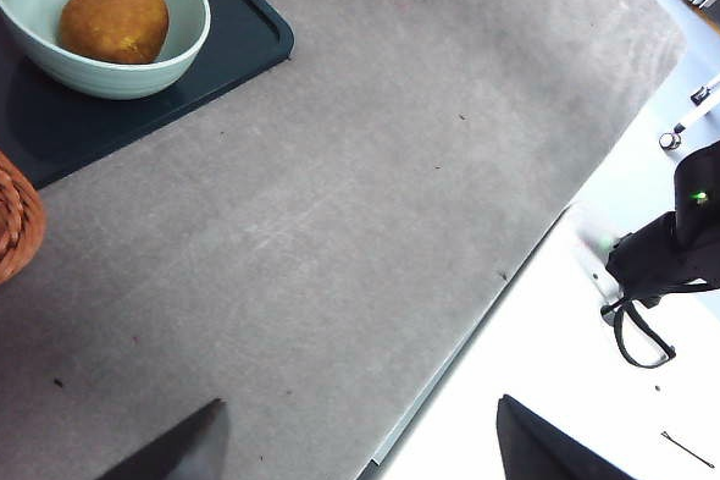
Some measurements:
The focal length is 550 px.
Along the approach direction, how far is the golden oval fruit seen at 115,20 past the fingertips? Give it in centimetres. 26.4 centimetres
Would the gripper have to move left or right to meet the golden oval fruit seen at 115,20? left
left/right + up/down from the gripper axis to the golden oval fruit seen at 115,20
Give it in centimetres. 15.1 centimetres left / 10.0 centimetres up
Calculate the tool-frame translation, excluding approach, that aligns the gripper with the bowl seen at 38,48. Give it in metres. 0.179 metres left / 0.083 metres up
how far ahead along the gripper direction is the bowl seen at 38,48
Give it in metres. 0.224 metres
